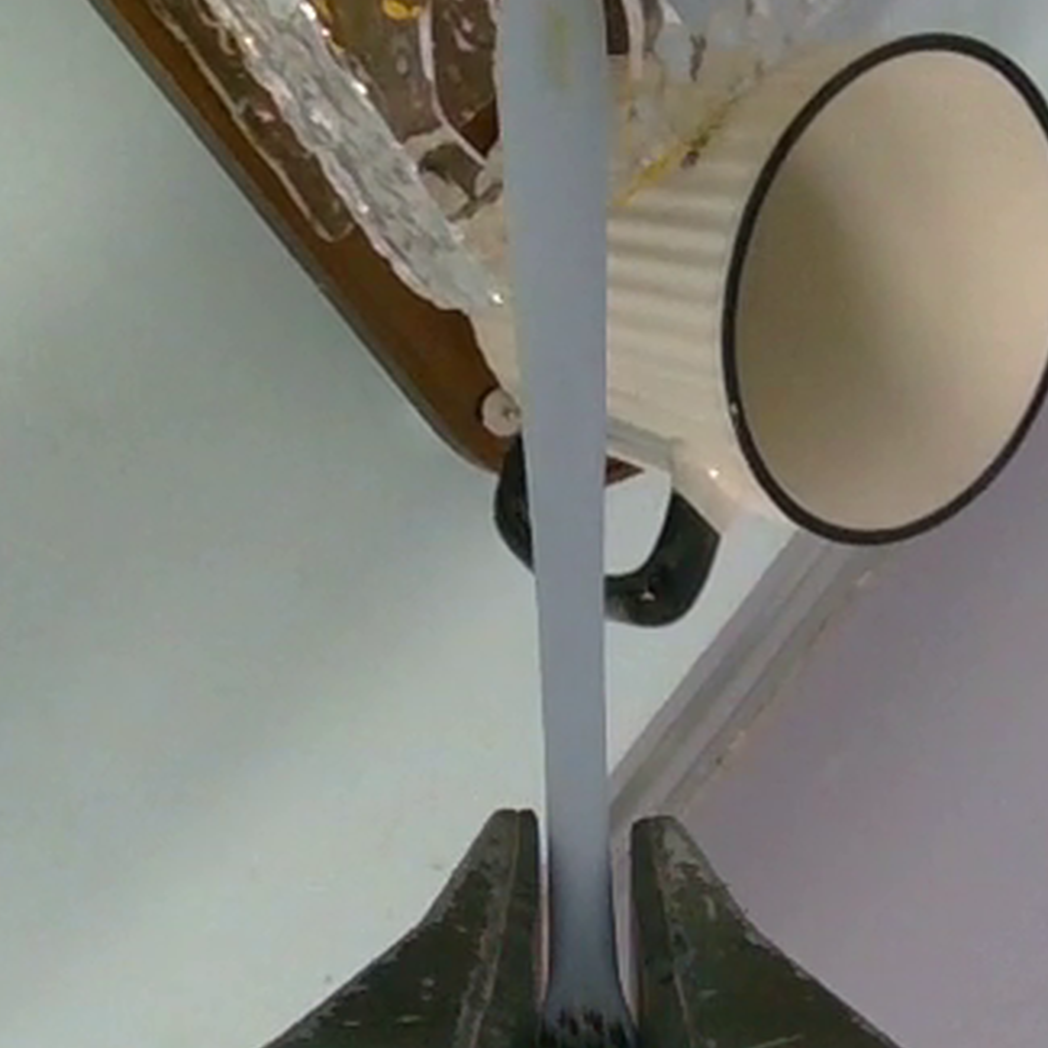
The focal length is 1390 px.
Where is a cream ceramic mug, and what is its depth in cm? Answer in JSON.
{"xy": [840, 259], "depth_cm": 26.4}
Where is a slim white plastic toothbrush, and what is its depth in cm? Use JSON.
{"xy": [585, 975], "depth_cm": 10.8}
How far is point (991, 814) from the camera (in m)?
0.427
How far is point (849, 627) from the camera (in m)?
0.486
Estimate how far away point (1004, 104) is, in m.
0.243
